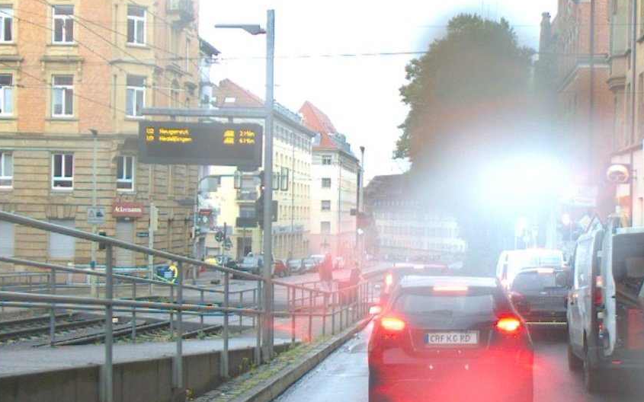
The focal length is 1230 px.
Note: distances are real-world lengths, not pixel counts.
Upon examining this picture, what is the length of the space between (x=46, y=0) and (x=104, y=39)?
3645 mm

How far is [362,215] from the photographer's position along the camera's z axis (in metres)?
43.1

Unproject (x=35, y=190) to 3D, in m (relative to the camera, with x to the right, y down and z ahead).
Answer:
(-15.11, -0.48, 65.83)

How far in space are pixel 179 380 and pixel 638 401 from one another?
565 centimetres

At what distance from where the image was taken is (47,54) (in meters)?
65.8

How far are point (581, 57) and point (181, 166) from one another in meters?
54.8

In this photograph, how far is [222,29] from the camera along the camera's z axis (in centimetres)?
1684

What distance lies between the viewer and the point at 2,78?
217 feet

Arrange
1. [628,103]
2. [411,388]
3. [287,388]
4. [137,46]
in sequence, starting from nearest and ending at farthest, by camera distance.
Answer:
1. [411,388]
2. [287,388]
3. [628,103]
4. [137,46]

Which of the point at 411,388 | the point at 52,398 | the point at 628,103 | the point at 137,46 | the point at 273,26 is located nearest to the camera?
the point at 52,398

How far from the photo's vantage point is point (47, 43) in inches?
2593

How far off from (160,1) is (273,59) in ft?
178

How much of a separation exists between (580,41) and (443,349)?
58485mm

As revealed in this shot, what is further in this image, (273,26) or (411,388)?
(273,26)

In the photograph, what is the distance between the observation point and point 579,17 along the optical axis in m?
68.7

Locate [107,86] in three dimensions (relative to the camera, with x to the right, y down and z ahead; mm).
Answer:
(-11211, -5716, 65491)

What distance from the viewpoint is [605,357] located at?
14.4 metres

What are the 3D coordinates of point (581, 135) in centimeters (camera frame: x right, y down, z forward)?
(1449, -351, 6849)

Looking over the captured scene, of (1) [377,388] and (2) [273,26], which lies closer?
(1) [377,388]

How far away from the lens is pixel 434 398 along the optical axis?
12381 millimetres

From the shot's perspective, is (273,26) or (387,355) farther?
(273,26)

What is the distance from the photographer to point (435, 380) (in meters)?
12.4

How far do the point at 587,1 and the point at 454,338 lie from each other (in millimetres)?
58986
